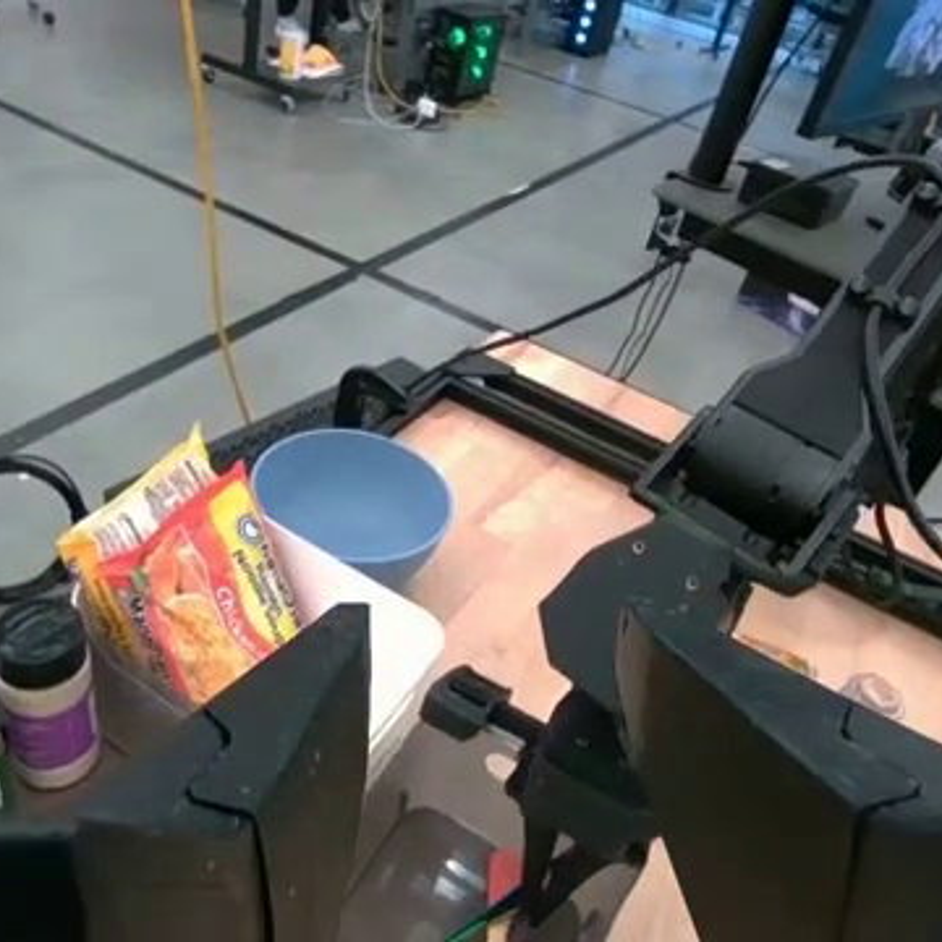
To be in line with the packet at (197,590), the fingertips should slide thirteen centimetres left.
